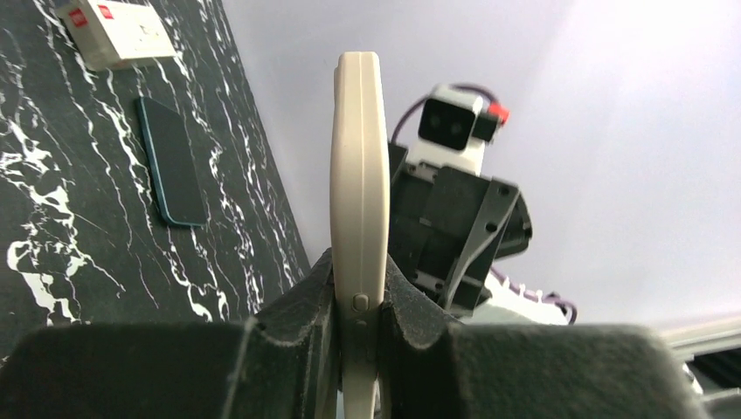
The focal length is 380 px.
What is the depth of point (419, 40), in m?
0.729
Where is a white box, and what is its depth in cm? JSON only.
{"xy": [114, 30], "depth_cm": 34.6}
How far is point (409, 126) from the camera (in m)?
0.755
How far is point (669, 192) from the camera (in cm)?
70.6
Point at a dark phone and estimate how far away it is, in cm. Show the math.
Pixel: (169, 161)
Edges: (155, 101), (185, 226)
Span in the image = √((185 - 155)² + (226 - 101)²) = 129 px
True span ≈ 14.8 cm
Distance = focal length × true span / span in the image = 380 × 14.8 / 129 = 43.6 cm
